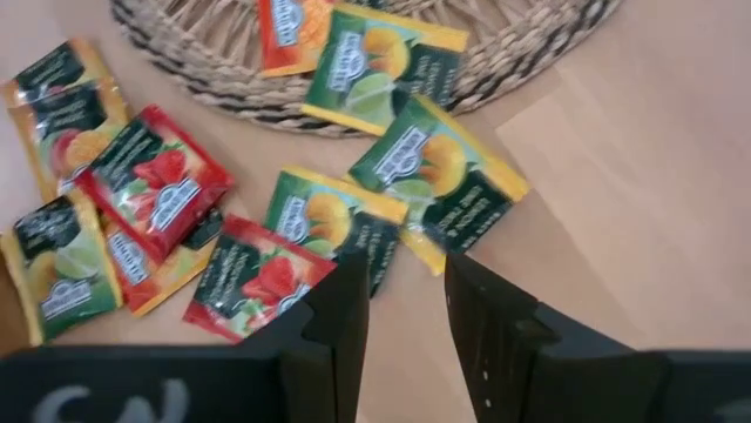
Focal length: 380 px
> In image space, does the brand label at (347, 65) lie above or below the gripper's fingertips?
above
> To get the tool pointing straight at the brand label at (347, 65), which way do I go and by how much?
left by 2.6 cm; up by 5.7 cm
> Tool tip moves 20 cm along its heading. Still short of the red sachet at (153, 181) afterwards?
no
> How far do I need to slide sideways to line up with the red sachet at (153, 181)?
left by 13.8 cm
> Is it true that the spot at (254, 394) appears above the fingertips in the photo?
no
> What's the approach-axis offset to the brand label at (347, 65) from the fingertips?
13.4 cm
